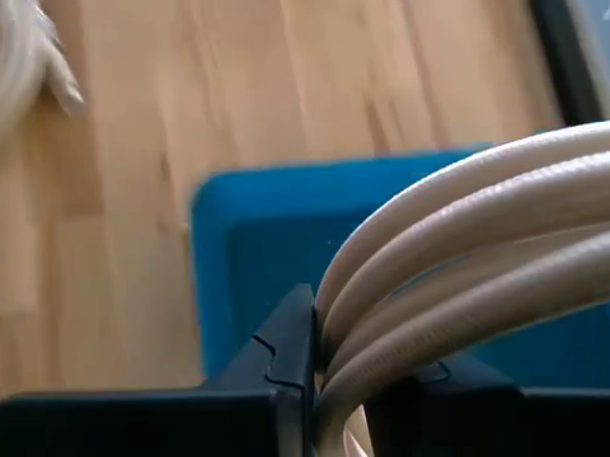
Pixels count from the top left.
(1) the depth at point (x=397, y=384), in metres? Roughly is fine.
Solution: Around 0.07 metres
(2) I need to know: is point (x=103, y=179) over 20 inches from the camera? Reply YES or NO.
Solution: NO
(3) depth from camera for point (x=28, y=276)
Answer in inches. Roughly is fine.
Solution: Around 10 inches
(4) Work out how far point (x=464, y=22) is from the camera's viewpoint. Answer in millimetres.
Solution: Around 303 millimetres
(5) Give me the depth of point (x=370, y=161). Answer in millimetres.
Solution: Around 211 millimetres
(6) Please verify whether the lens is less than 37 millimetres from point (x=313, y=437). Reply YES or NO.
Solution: NO
